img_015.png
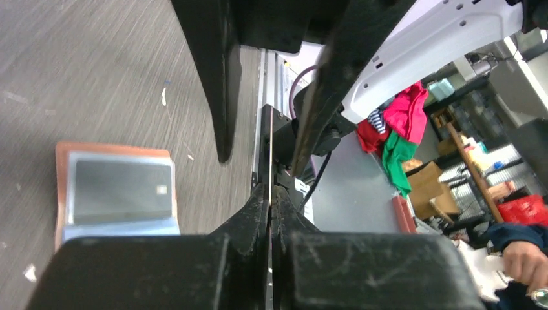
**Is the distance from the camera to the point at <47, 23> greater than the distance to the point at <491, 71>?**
No

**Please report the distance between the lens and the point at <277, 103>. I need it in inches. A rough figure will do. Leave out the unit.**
22

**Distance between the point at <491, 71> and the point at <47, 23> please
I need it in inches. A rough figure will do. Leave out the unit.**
38

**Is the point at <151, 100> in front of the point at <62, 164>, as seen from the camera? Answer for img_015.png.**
No

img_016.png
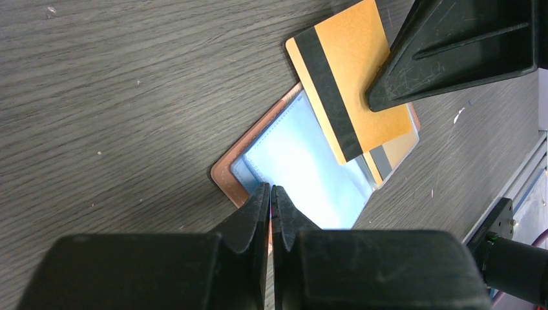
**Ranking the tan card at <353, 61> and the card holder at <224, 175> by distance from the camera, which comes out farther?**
tan card

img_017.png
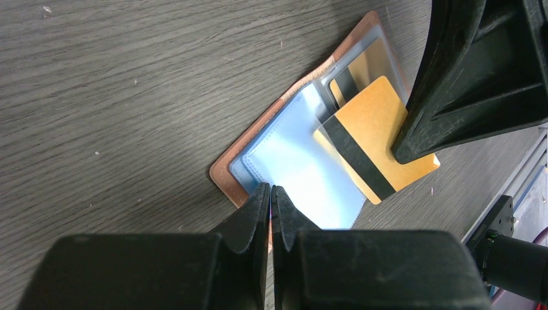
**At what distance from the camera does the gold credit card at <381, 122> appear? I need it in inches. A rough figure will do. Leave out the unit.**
7

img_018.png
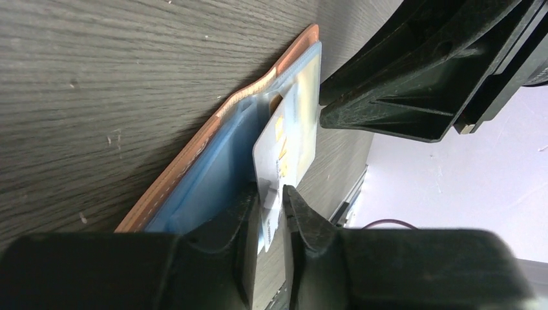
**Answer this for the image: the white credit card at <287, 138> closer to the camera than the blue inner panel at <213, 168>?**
No

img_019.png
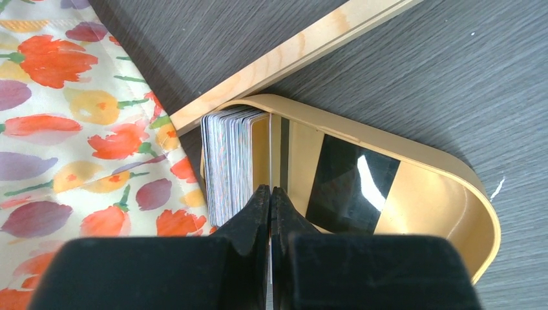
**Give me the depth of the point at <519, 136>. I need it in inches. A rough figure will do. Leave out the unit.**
6

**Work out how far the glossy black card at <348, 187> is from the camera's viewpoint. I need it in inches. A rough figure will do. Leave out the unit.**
8

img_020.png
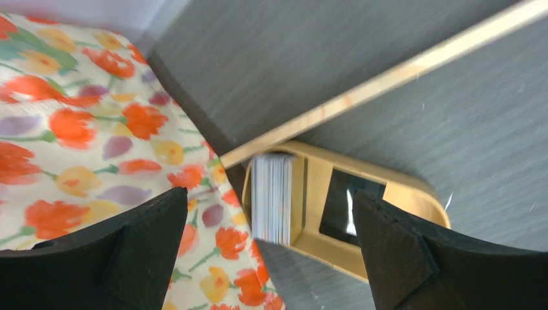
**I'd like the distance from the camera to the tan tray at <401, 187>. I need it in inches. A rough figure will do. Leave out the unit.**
11

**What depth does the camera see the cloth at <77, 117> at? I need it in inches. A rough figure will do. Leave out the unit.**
9

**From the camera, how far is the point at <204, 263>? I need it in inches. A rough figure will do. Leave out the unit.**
10

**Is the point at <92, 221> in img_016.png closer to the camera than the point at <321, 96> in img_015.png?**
Yes

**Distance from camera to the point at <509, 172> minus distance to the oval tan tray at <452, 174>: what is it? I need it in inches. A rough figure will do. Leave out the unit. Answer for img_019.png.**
1

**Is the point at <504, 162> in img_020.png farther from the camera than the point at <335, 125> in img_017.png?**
Yes

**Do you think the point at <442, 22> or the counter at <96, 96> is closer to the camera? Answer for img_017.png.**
counter at <96, 96>

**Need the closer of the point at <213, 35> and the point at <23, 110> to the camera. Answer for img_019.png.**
point at <23, 110>

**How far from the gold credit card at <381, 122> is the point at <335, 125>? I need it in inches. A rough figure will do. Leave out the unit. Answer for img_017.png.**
1

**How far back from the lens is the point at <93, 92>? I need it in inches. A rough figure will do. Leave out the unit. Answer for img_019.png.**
8

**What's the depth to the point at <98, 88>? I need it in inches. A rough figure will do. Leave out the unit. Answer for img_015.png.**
12

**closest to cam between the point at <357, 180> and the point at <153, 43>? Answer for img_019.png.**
point at <357, 180>

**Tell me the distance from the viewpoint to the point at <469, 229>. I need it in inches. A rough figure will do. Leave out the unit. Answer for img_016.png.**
13

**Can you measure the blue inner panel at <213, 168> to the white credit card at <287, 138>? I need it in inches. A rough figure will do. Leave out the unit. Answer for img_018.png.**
2

